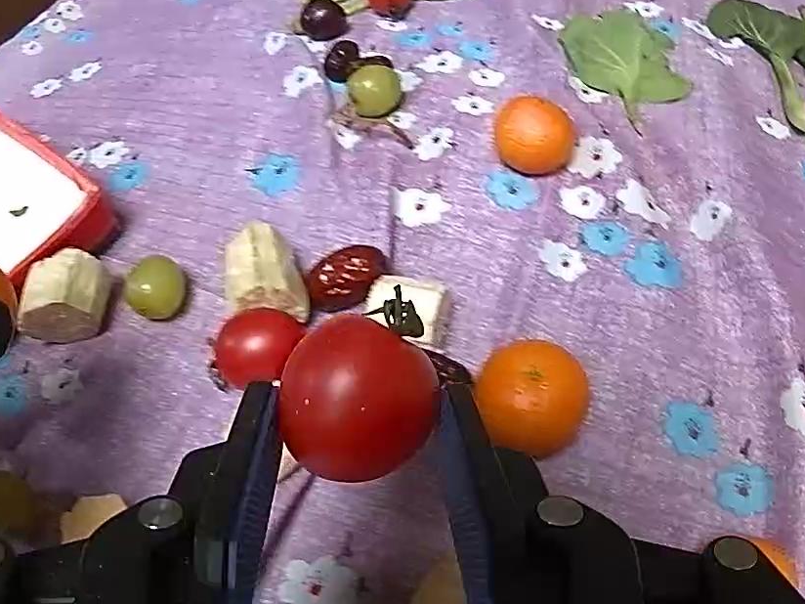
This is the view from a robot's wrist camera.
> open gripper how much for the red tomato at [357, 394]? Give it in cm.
Something like 3.0 centimetres.
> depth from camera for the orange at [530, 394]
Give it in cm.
Looks like 16.7 centimetres.
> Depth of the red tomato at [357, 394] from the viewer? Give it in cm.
10.5 centimetres from the camera.
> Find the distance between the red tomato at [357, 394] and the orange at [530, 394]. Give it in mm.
Close to 82 millimetres.
